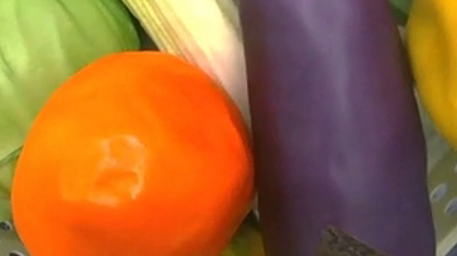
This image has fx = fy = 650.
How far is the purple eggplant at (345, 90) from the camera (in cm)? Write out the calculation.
True size ≈ 4.3 cm
Opposite edges: (249, 104), (412, 82)
Size in the image = √((412 - 249)² + (104 - 82)²) = 164 px
Distance = focal length · true size / size in the image = 650 · 4.3 / 164 = 17.0 cm
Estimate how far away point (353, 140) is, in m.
0.166
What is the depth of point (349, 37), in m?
0.161
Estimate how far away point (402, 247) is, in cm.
17.5
